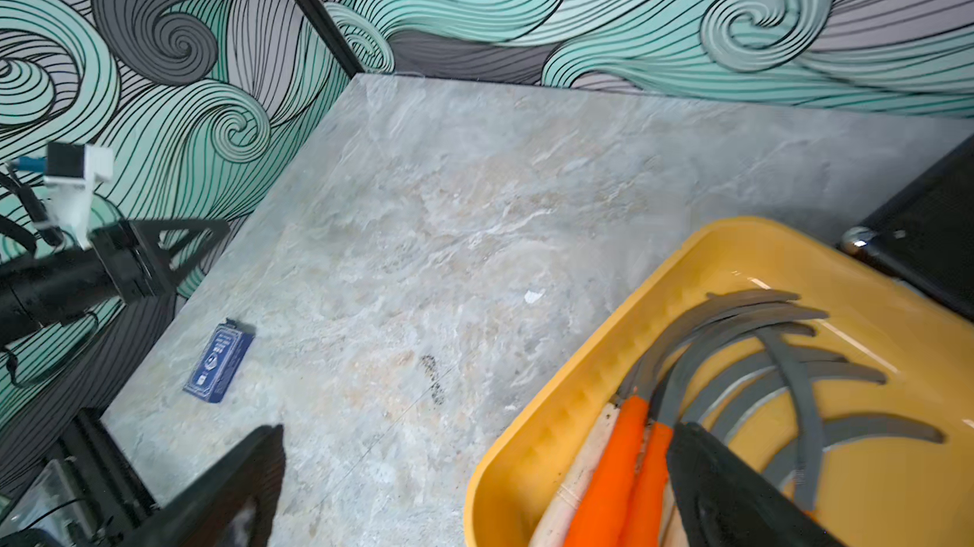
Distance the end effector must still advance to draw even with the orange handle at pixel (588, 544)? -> ~10.3cm.
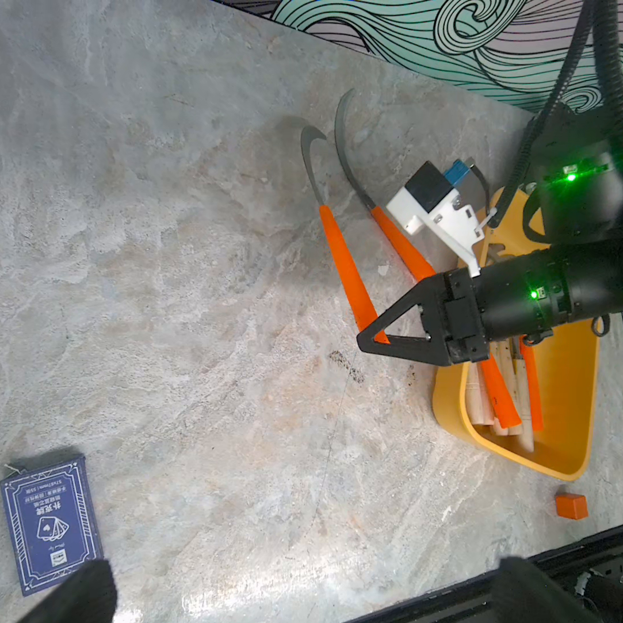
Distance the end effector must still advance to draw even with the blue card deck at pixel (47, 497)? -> ~17.9cm.
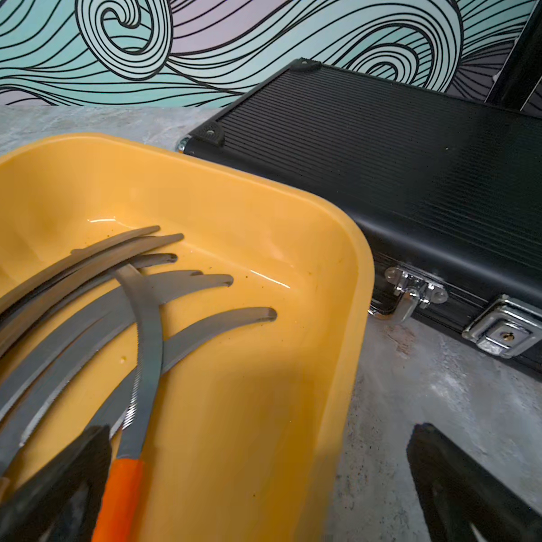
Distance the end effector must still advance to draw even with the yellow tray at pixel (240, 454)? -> ~3.9cm.
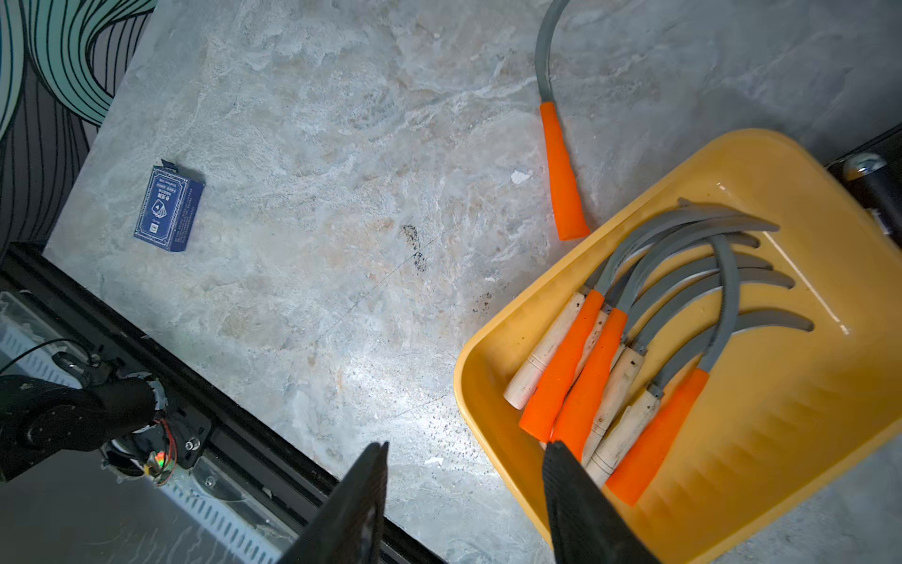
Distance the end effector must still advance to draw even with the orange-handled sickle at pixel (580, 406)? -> ~15.5cm.
